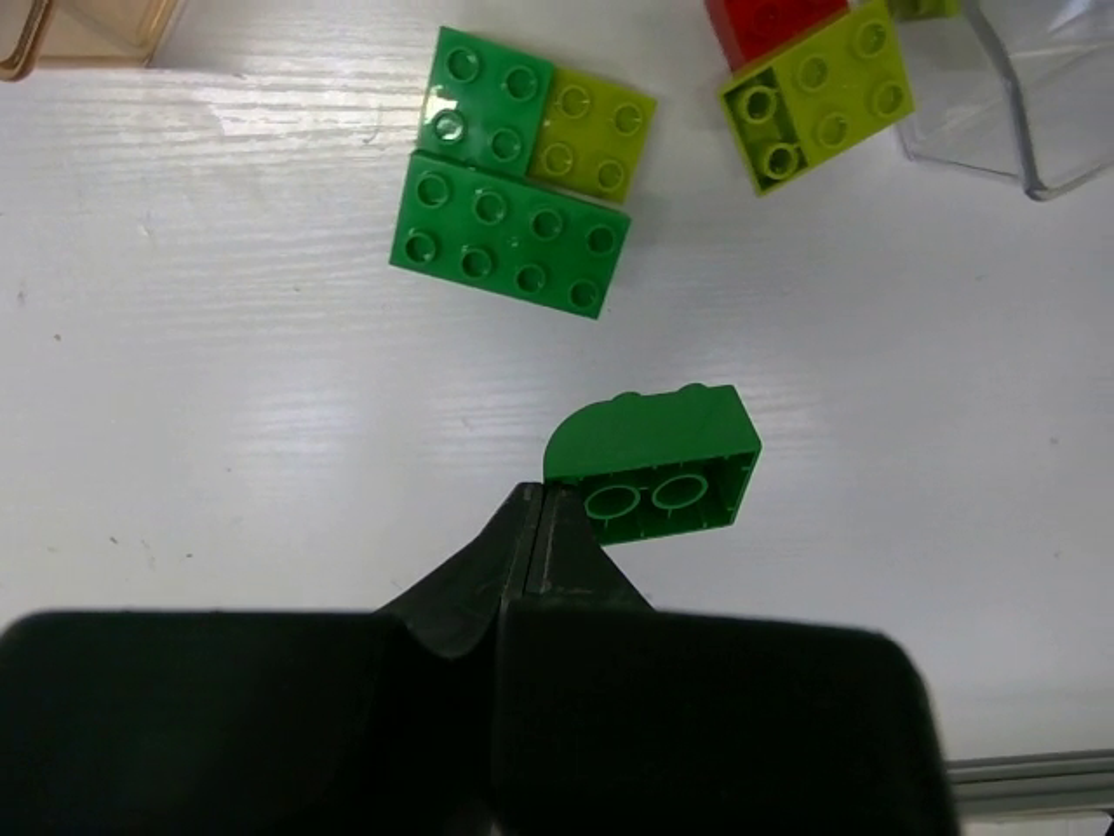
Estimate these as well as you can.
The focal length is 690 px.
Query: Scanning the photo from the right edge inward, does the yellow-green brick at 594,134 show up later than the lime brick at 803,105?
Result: yes
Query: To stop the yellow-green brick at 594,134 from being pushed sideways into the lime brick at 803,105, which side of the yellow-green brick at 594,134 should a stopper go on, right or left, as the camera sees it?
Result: right
